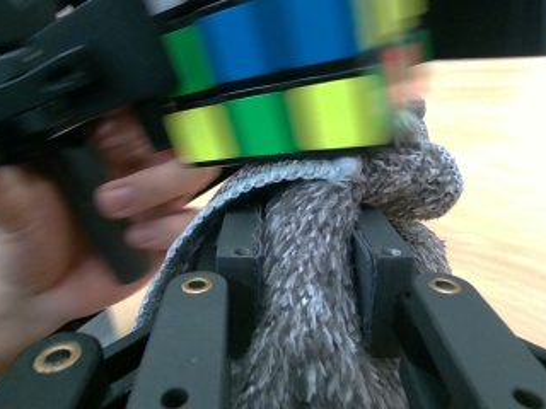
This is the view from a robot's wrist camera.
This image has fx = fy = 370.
Which is farther away in this picture, the cloth located at [309, 282] or the spot at [480, 203]?
The spot at [480, 203].

Next, the distance between the cloth located at [309, 282] and the spot at [480, 203]. Answer in m.
About 0.279 m.

distance from the spot at [367, 207] to the spot at [540, 304]? Answer in m.
About 0.189 m.

Which has the larger distance to the camera, the spot at [91, 142] or the spot at [524, 21]?
The spot at [524, 21].

Looking at this photo, what's the depth of the spot at [135, 176]? Answer in m.
About 0.166 m.

How far does the spot at [540, 304] lie from the point of view of this shot? Answer in m.
About 0.215 m.

